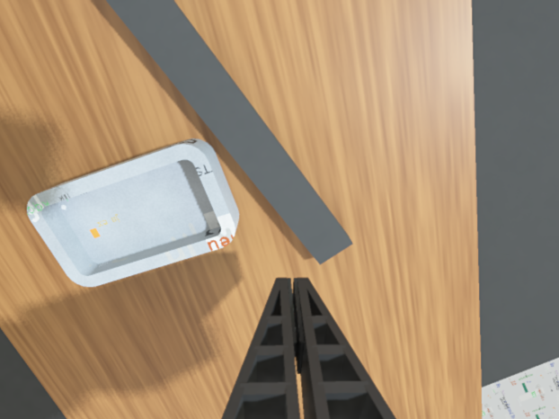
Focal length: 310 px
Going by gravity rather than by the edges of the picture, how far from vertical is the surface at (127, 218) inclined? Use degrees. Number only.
90
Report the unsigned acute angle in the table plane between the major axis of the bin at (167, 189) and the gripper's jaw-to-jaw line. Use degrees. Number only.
19
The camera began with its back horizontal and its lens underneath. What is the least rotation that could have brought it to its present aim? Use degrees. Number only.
20
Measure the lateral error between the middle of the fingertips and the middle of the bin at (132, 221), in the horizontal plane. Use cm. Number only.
7.4
